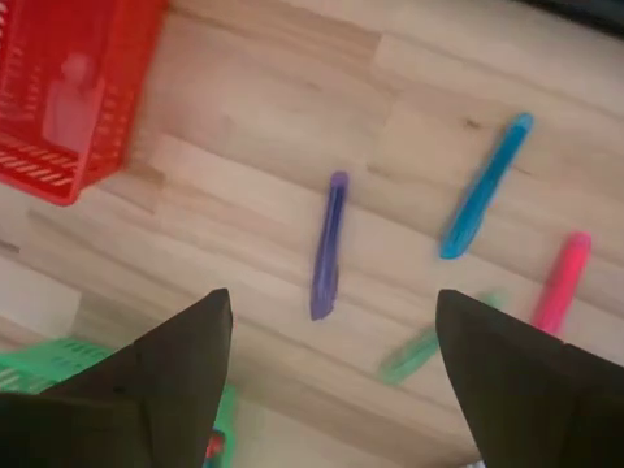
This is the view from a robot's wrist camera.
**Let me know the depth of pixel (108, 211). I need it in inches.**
~10.3 in

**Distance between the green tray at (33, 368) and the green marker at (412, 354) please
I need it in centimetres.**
~22.1 cm

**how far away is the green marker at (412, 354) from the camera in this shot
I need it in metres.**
~0.257 m

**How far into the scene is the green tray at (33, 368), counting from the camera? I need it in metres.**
~0.229 m

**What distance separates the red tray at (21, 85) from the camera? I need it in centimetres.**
~25.0 cm

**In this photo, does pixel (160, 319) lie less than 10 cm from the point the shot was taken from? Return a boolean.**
False

